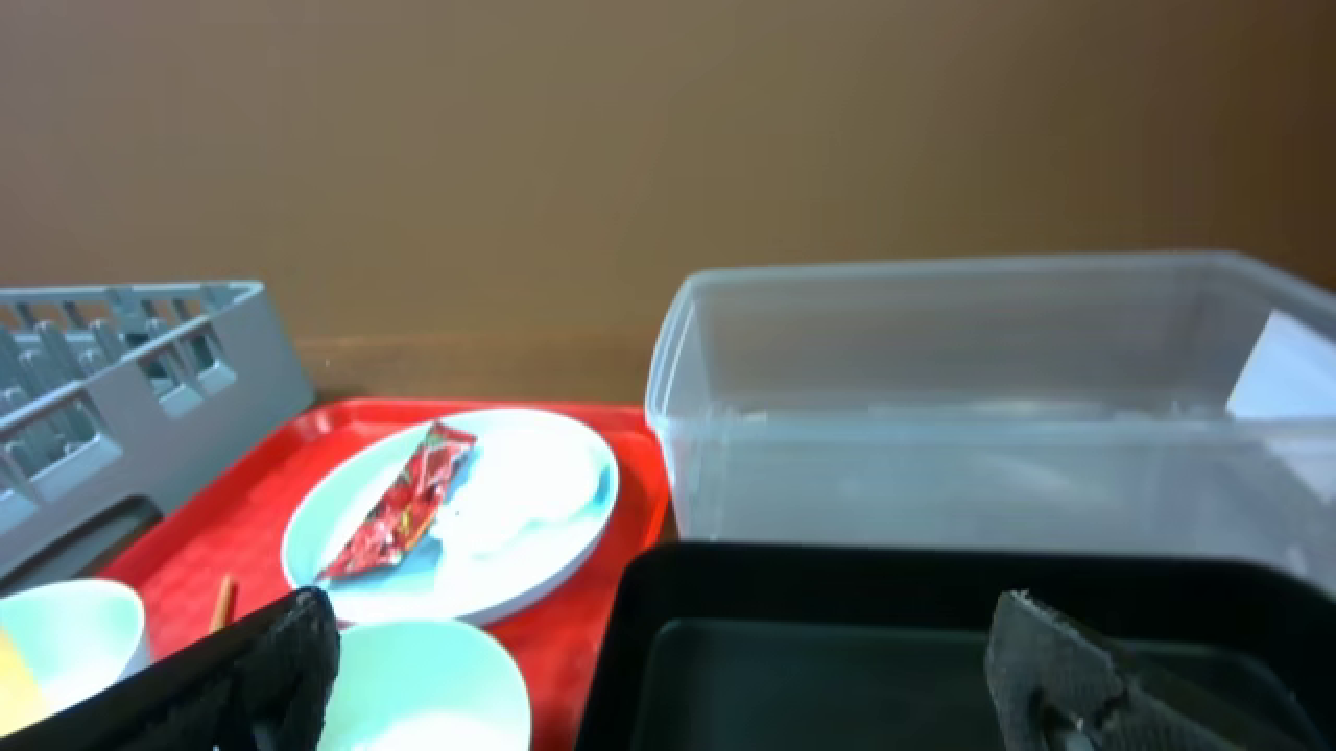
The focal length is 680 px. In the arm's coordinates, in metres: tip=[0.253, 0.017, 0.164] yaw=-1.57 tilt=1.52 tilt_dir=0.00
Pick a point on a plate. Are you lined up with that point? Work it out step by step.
Plate: pixel (512, 539)
Where the gripper would land if lowered vertically: below the image
Gap right in the image ≈ -0.099 m
Gap up in the image ≈ 0.218 m
Image right, in the arm's axes = (cos(yaw), sin(yaw)) = (cos(-1.57), sin(-1.57)) = (0.001, -1.000)
Image up, in the arm's axes = (-sin(yaw), cos(yaw)) = (1.000, 0.001)
Move = gap right × image right + gap up × image up = -0.099 × (0.001, -1.000) + 0.218 × (1.000, 0.001) = (0.218, 0.099) m
Target = tip + move = (0.253, 0.017) + (0.218, 0.099) = (0.471, 0.116) m
Distance to move = √(0.218² + 0.099²) = 0.239 m
Lined up (within 0.02 m)? 0.239 ≥ 0.02, so no
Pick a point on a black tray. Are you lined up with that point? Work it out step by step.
Black tray: pixel (785, 647)
Where the gripper would land if lowered vertically: below the image
Gap right in the image ≈ 0.038 m
Gap up in the image ≈ 0.138 m
Image right, in the arm's axes = (cos(yaw), sin(yaw)) = (cos(-1.57), sin(-1.57)) = (0.001, -1.000)
Image up, in the arm's axes = (-sin(yaw), cos(yaw)) = (1.000, 0.001)
Move = gap right × image right + gap up × image up = 0.038 × (0.001, -1.000) + 0.138 × (1.000, 0.001) = (0.138, -0.038) m
Target = tip + move = (0.253, 0.017) + (0.138, -0.038) = (0.391, -0.021) m
Distance to move = √(0.138² + (-0.038)²) = 0.143 m
Lined up (within 0.02 m)? 0.143 ≥ 0.02, so no
